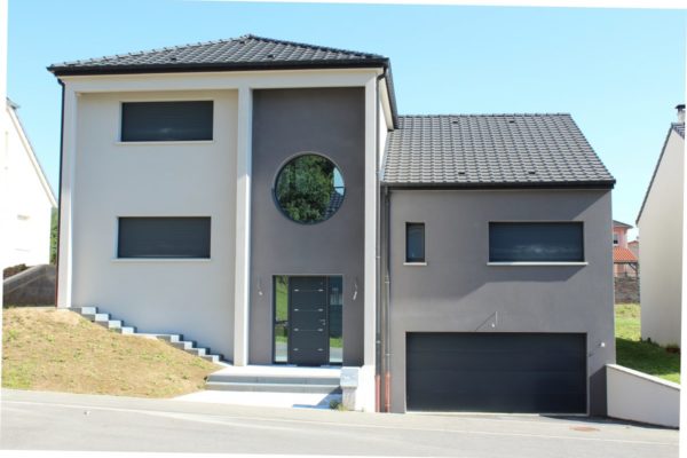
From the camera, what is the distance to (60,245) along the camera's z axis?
62.2 ft

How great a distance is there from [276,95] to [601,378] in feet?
33.2

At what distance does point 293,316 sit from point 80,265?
533 cm

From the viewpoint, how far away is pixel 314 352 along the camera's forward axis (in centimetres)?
1845

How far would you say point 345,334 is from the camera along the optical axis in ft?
60.1

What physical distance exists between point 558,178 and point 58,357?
11891 millimetres

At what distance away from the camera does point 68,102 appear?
19156mm

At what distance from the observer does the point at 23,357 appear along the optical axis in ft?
50.4

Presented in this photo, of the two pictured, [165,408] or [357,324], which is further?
[357,324]

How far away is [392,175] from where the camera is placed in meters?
19.6

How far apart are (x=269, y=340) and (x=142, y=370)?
3.56m

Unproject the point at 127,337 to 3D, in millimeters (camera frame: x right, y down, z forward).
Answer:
(-4820, 2417, 17719)

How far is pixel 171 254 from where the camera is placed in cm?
1898

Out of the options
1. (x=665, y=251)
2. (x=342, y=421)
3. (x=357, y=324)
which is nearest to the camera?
(x=342, y=421)

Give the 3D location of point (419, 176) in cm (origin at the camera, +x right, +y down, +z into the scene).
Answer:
(187, -128, 1948)

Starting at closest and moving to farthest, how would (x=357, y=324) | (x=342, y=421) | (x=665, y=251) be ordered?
(x=342, y=421) < (x=357, y=324) < (x=665, y=251)

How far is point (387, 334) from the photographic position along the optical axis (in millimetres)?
18844

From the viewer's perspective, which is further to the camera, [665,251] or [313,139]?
[665,251]

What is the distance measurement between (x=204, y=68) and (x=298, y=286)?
5.55 metres

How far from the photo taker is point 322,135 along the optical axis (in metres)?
18.8

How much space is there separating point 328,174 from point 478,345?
17.8ft

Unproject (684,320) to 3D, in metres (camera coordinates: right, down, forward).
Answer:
(3.30, 0.88, 7.70)

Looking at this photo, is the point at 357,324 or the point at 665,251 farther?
the point at 665,251
